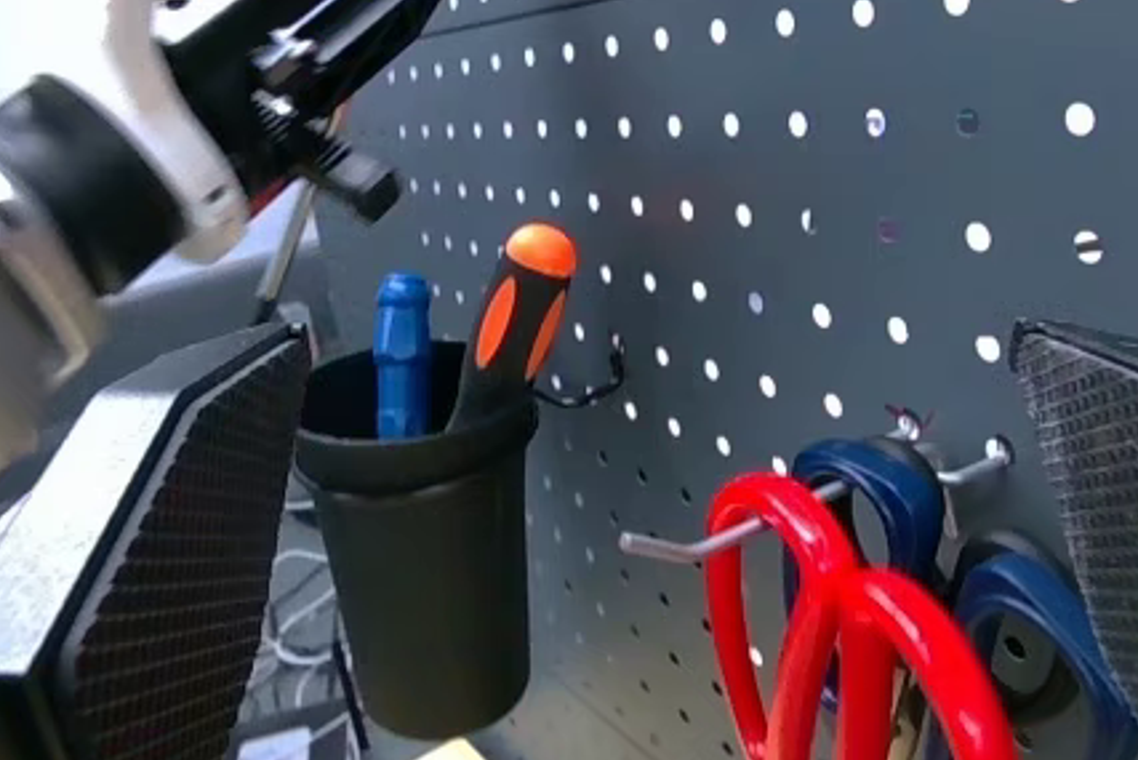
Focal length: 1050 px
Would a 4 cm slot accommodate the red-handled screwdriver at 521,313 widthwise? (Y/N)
Y

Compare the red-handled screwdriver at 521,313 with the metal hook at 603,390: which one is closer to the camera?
the red-handled screwdriver

